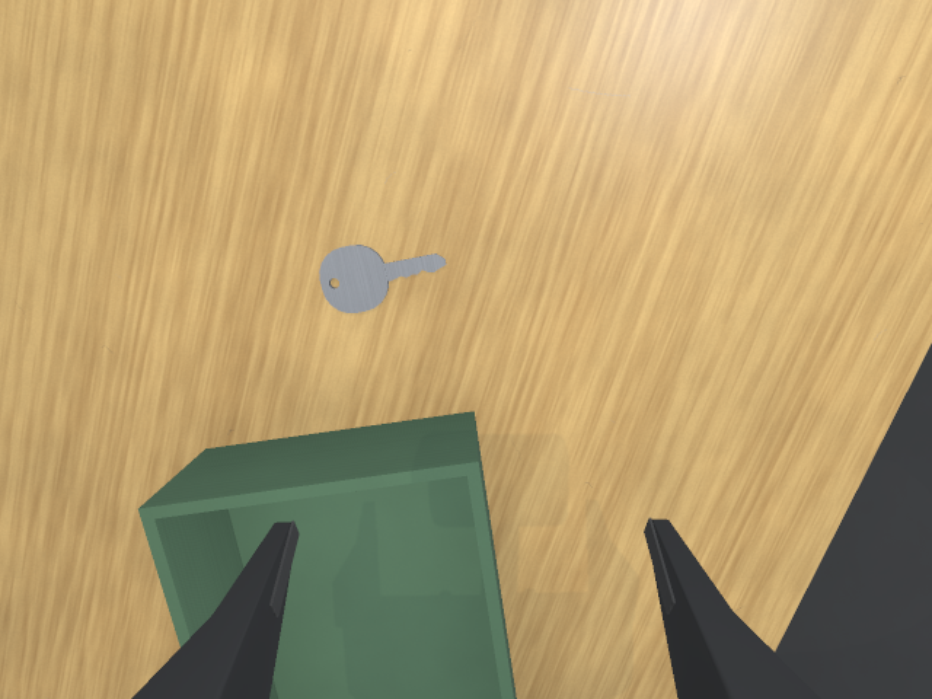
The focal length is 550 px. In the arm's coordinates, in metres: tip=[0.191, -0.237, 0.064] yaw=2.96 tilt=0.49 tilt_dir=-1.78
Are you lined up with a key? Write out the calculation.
Key: pixel (366, 275)
Going straight down, the gripper lands at: (466, 403)
Gap right in the image: about -0.038 m
Gap up in the image: about 0.052 m
Image right, in the arm's axes = (cos(yaw), sin(yaw)) = (cos(2.96), sin(2.96)) = (-0.984, 0.181)
Image up, in the arm's axes = (-sin(yaw), cos(yaw)) = (-0.181, -0.984)
Move = gap right * image right + gap up * image up = -0.038 * (-0.984, 0.181) + 0.052 * (-0.181, -0.984) = (0.028, -0.058) m
Goal = tip + move = (0.191, -0.237) + (0.028, -0.058) = (0.219, -0.295) m
Length of the move = sqrt(0.028^2 + (-0.058)^2) = 0.064 m
Lined up (within 0.02 m)? 0.064 >= 0.02, so no
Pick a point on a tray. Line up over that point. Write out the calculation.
Tray: pixel (354, 557)
Going straight down, the gripper lands at: (466, 403)
Gap right in the image: about -0.049 m
Gap up in the image: about -0.067 m
Image right, in the arm's axes = (cos(yaw), sin(yaw)) = (cos(2.96), sin(2.96)) = (-0.984, 0.181)
Image up, in the arm's axes = (-sin(yaw), cos(yaw)) = (-0.181, -0.984)
Move = gap right * image right + gap up * image up = -0.049 * (-0.984, 0.181) + (-0.067) * (-0.181, -0.984) = (0.060, 0.057) m
Goal = tip + move = (0.191, -0.237) + (0.060, 0.057) = (0.251, -0.180) m
Length of the move = sqrt(0.060^2 + 0.057^2) = 0.083 m
Lined up to begin with (within 0.02 m)? 0.083 >= 0.02, so no
